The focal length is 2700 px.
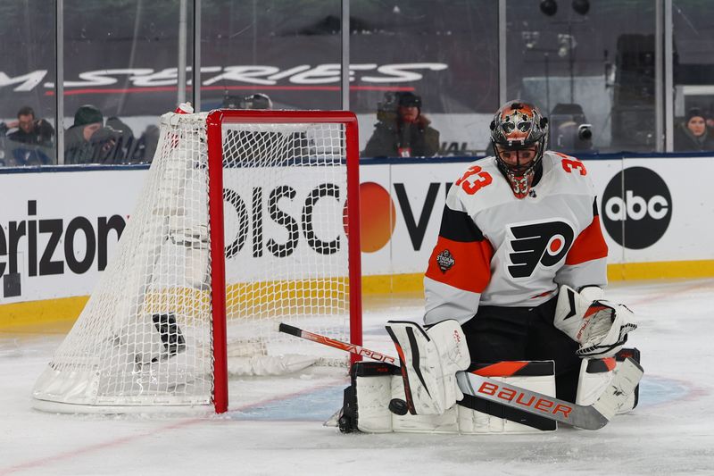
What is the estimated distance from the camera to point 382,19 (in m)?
17.3

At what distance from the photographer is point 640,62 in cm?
1794

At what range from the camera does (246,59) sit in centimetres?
1666

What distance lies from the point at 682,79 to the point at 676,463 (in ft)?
36.7

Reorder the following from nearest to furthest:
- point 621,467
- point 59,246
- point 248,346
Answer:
point 621,467 < point 248,346 < point 59,246

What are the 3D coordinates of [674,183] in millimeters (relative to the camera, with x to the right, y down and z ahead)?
(1922, -330, 16359)

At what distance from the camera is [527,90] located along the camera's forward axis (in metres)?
17.6

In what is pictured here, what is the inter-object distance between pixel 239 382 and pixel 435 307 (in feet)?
6.87

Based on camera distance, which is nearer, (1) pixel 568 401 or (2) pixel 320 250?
(1) pixel 568 401

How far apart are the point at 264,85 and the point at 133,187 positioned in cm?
329

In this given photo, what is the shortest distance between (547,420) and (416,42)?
33.7 ft

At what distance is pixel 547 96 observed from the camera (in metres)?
17.8

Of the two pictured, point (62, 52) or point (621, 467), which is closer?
point (621, 467)

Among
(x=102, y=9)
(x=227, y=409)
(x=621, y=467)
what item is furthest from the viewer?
(x=102, y=9)

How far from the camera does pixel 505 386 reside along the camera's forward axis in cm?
730

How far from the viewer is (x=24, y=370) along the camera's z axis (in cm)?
1032

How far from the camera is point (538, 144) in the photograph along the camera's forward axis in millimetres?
7480

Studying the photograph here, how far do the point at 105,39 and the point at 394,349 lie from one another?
4.81 meters

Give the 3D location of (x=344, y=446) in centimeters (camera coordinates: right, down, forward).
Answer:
(-3, 56, 726)

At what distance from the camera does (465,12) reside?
17.7 m

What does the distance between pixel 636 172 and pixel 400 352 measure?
9209 millimetres

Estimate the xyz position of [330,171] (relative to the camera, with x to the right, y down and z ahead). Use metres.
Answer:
(-0.13, -0.32, 13.07)
